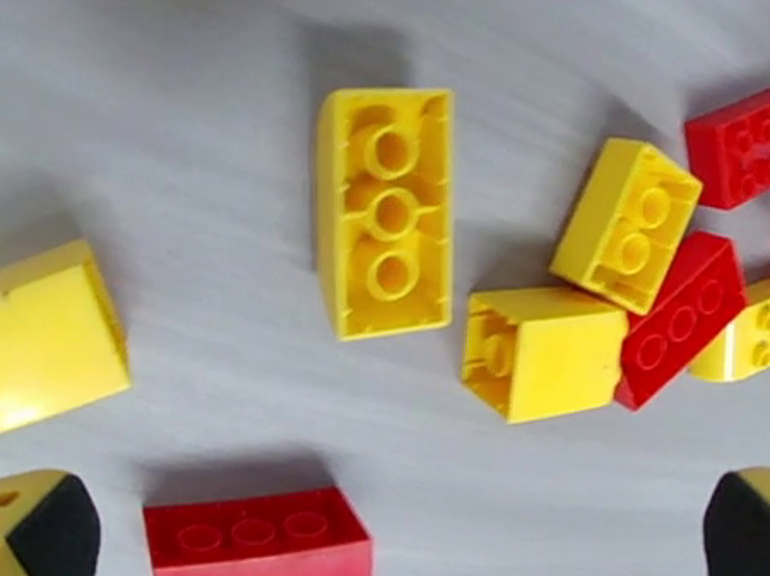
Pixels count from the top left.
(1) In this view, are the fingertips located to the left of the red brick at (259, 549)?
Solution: Nope
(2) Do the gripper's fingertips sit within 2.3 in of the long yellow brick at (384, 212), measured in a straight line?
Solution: Nope
